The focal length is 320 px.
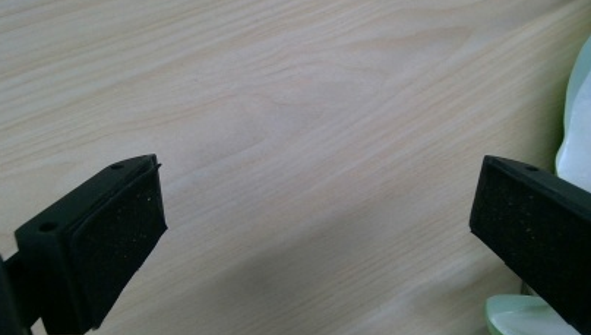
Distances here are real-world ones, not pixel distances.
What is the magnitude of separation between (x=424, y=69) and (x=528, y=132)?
0.195ft

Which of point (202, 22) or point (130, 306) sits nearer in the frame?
point (130, 306)

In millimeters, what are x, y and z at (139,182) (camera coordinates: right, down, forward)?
(-38, 4, 78)

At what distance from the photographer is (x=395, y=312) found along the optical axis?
13.1 centimetres

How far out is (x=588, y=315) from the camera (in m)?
0.066

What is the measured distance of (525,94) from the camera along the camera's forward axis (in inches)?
6.40

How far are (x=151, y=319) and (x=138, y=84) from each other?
110 millimetres

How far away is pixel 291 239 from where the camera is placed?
13.8 cm

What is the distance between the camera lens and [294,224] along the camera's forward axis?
0.460ft

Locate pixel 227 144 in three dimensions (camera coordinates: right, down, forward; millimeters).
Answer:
(-32, -11, 150)

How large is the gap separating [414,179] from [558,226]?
7.8 cm

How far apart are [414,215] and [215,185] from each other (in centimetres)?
9.1

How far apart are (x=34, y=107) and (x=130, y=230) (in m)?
0.126

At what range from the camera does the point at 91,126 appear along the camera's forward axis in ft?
0.495

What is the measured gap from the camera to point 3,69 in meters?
0.158

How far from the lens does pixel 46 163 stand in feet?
0.476

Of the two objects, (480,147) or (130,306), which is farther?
(480,147)

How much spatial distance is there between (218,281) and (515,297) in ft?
0.405

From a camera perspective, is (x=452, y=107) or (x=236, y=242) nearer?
(x=236, y=242)

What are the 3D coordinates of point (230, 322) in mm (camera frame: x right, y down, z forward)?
(-26, 63, 128)

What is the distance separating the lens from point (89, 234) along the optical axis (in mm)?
62
